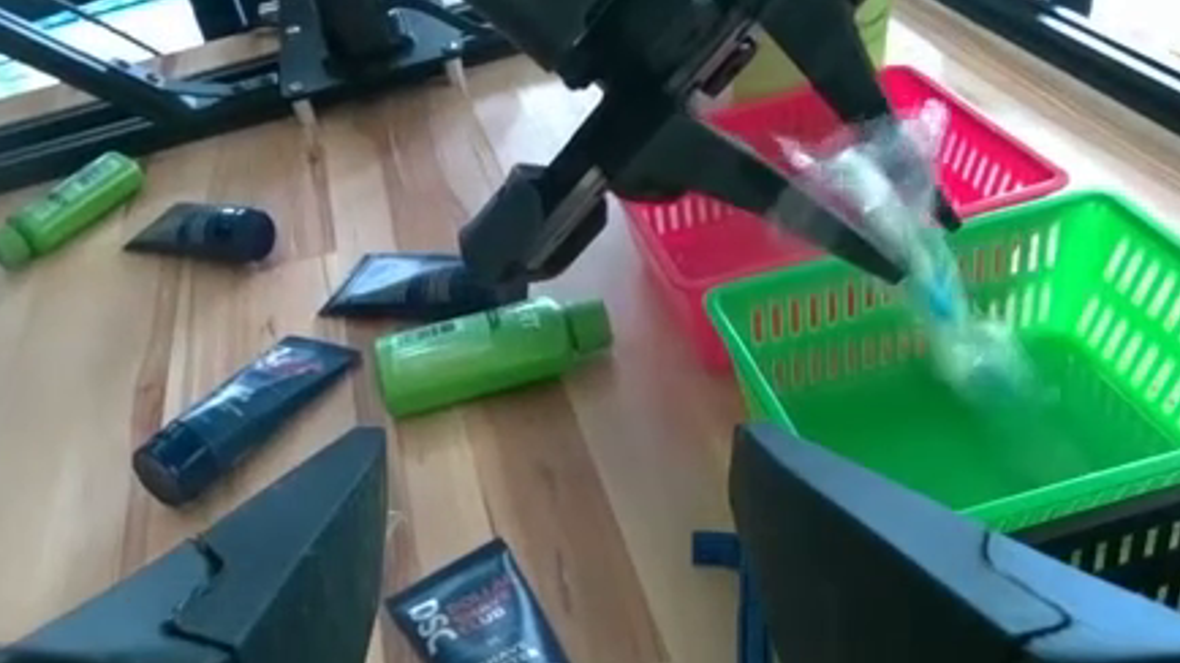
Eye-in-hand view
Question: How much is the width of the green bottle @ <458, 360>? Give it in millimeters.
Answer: around 32 mm

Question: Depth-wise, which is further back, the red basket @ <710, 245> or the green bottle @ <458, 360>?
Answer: the red basket

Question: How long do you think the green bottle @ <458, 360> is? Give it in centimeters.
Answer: around 9.5 cm

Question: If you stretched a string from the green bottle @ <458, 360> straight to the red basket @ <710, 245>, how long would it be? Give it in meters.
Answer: around 0.136 m

